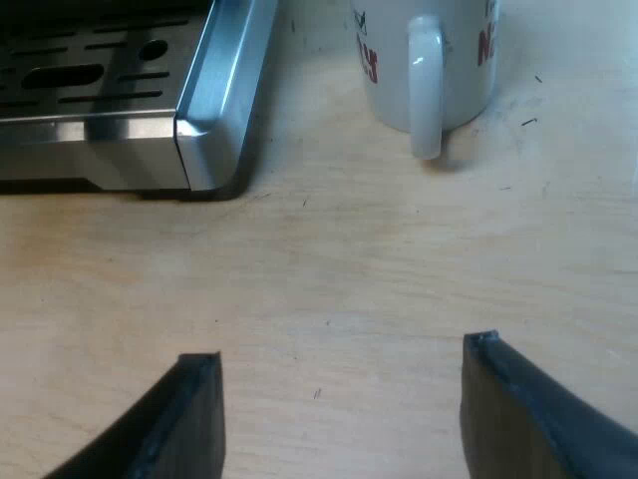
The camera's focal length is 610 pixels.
Please compute the straight-line distance between pixel 30,162 and pixel 508,274.
[a] 28 centimetres [b] 14 centimetres [c] 57 centimetres
[a]
From this vantage point, how far off is pixel 578,260?
[a] 14 centimetres [b] 31 centimetres [c] 67 centimetres
[b]
Pixel 317,462 or pixel 166,98: which one is farther away from the camera?
[a] pixel 166,98 [b] pixel 317,462
[a]
What is the depth value of pixel 514,109?
[a] 37 centimetres [b] 64 centimetres
[a]
What distance is pixel 508,274 from the camera at?
[a] 31 centimetres [b] 20 centimetres
[a]
How much distance separates the camera from pixel 30,162?
[a] 37 centimetres [b] 22 centimetres
[a]
Please determine how far apart pixel 48,303 and pixel 166,98 are.
[a] 7 centimetres [b] 2 centimetres [c] 3 centimetres [d] 14 centimetres
[d]
depth of pixel 48,303
[a] 35 centimetres [b] 19 centimetres
[a]
